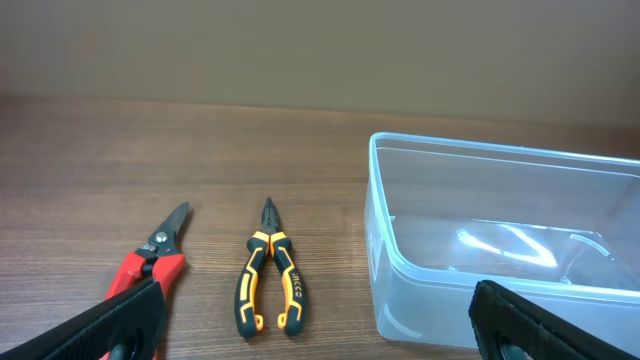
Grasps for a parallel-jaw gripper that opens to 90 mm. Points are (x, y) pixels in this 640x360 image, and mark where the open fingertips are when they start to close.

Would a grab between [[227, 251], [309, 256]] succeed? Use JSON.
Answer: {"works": true}

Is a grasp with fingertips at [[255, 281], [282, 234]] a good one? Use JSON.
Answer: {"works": false, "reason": "too_narrow"}

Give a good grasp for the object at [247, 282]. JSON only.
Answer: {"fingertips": [[235, 257], [302, 253]]}

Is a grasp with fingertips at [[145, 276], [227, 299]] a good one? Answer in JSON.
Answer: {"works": false, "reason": "finger_hits_object"}

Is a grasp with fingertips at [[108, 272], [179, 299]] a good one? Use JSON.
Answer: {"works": true}

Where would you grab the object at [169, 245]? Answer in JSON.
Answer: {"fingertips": [[144, 239], [195, 250]]}

